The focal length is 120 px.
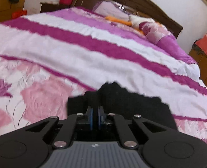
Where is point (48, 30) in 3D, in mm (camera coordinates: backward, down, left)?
(-466, -247, 253)

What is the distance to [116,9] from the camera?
152.7 centimetres

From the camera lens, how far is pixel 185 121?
0.966 ft

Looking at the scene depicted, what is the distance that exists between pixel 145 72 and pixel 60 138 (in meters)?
0.377

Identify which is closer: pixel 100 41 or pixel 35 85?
pixel 35 85

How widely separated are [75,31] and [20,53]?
370 mm

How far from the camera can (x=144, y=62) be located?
496 millimetres

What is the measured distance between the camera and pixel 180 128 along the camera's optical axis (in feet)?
0.853

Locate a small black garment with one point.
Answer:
(121, 100)

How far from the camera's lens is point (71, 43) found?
0.416m

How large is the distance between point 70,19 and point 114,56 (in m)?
0.616

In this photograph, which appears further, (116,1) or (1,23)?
(116,1)

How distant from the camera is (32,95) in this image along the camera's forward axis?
7.16 inches

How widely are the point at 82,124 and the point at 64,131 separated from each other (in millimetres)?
24

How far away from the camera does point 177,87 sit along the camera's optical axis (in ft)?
1.304

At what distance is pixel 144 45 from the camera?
69.9 cm

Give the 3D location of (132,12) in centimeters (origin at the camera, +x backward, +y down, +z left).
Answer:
(-163.5, -113.8, -47.8)

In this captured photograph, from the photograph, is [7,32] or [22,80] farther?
[7,32]
